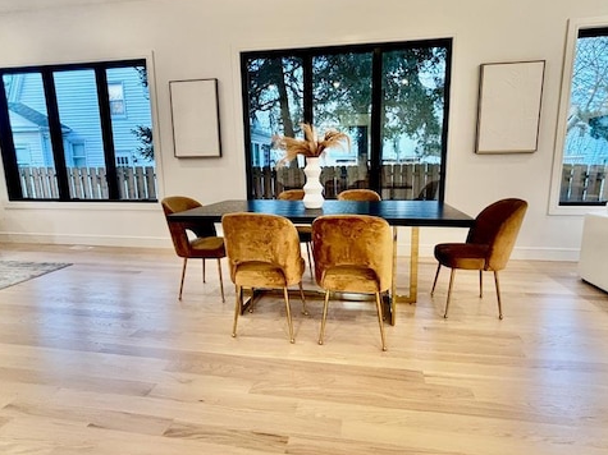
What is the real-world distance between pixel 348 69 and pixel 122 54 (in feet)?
9.35

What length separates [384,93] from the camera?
3.77 metres

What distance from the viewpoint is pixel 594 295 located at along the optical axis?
8.97 feet

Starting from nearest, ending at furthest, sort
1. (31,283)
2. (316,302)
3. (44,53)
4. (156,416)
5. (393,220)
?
(156,416) → (393,220) → (316,302) → (31,283) → (44,53)

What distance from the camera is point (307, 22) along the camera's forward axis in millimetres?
3693

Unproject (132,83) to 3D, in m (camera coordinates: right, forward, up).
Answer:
(-2.20, 4.34, 1.87)

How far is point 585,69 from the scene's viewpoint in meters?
3.35

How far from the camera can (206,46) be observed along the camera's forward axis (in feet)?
13.1

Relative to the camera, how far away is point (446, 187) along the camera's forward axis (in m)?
3.73

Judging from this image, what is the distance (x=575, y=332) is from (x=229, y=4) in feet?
14.9

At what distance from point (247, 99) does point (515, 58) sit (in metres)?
2.98

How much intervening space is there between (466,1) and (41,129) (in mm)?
5593

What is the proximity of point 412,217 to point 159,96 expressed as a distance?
3.63 metres

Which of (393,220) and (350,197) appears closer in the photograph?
(393,220)

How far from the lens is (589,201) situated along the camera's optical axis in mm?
3593

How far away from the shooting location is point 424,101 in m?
3.72

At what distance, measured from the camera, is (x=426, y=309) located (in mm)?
2552

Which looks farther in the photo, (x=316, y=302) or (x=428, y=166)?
(x=428, y=166)

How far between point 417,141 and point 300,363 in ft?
9.59

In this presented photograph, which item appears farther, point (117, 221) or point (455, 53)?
point (117, 221)

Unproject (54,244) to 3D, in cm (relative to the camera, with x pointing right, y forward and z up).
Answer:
(-353, 487, -24)

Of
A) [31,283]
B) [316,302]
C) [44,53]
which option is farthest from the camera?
[44,53]

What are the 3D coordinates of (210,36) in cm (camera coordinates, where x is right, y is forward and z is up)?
(-110, 395, 228)
